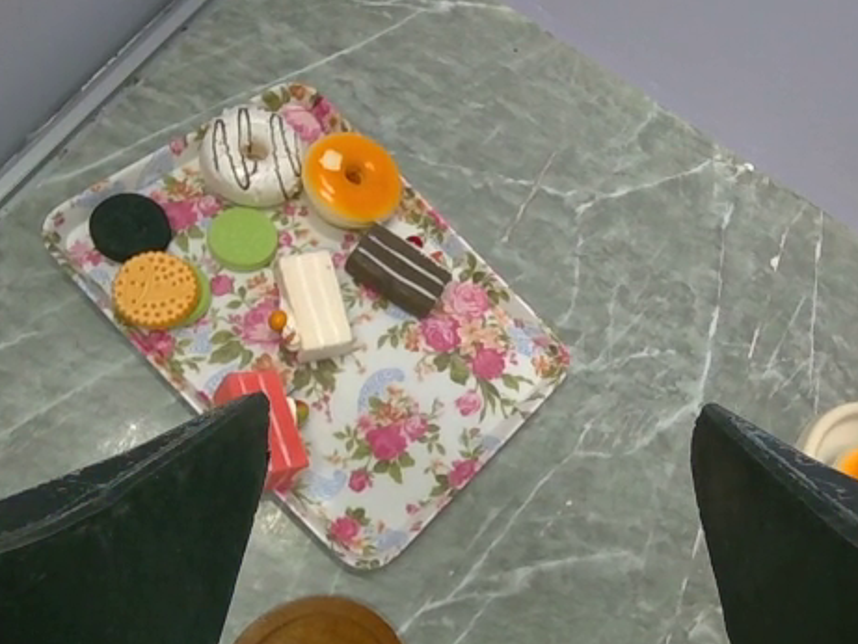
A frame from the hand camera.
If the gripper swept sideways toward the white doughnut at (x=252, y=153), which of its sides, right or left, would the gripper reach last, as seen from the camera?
left
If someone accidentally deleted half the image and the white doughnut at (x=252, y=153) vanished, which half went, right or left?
left
